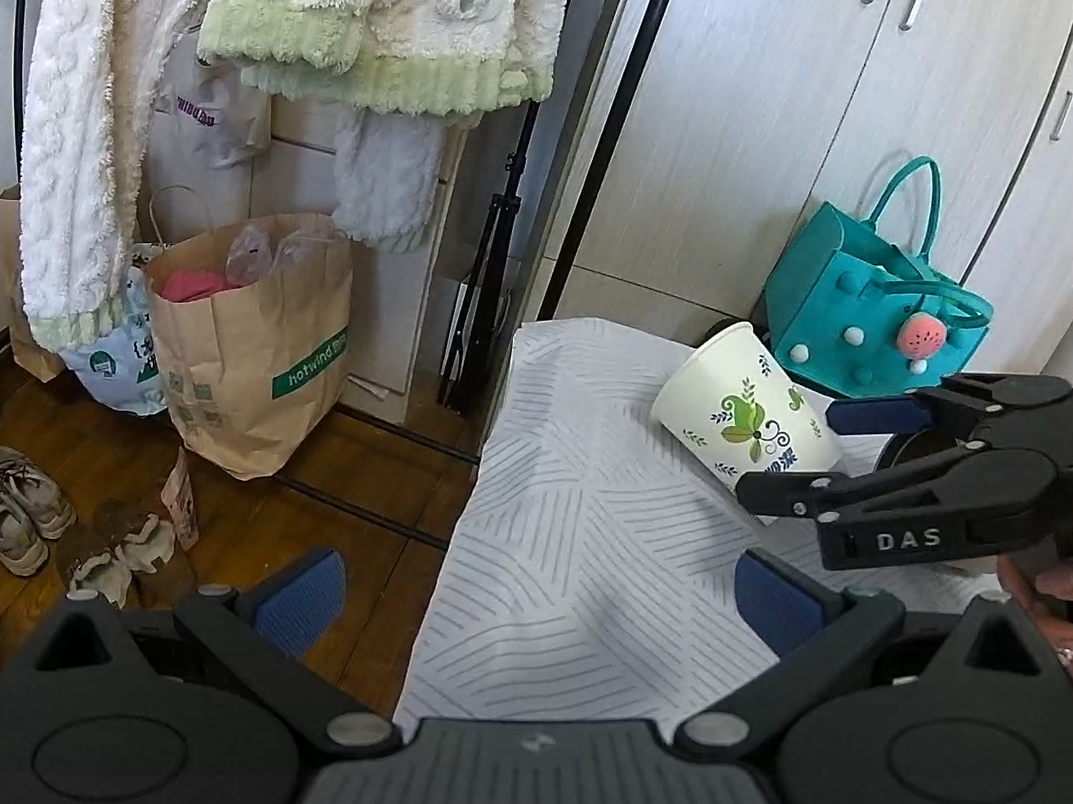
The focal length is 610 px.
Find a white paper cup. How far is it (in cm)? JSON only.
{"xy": [747, 418], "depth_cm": 26.2}
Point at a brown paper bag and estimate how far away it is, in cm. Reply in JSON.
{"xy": [253, 348], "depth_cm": 76.7}
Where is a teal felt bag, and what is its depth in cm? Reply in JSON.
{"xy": [874, 299], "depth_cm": 68.8}
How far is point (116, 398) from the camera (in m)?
0.849
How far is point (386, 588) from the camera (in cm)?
95.1
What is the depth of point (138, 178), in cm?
55.2
